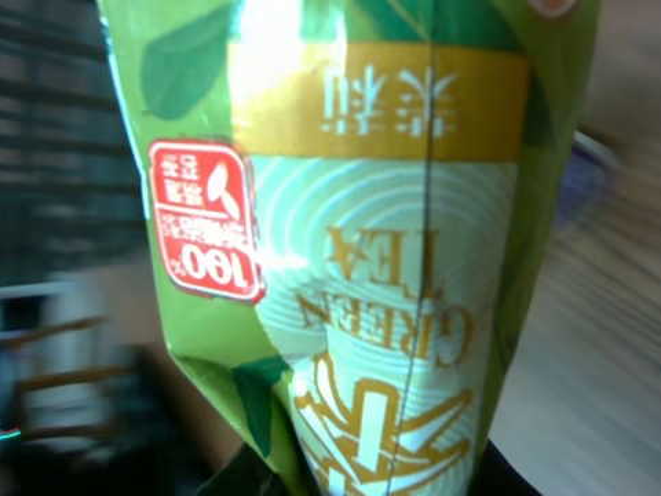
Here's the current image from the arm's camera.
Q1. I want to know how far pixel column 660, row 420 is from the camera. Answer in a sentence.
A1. It's about 18.3 centimetres away.

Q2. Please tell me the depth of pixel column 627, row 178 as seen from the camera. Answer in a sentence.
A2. The camera is 19.0 centimetres from pixel column 627, row 178.

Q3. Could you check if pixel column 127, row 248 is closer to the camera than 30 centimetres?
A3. No

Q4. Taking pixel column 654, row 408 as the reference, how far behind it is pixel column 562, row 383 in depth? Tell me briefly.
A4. Approximately 2.9 centimetres.

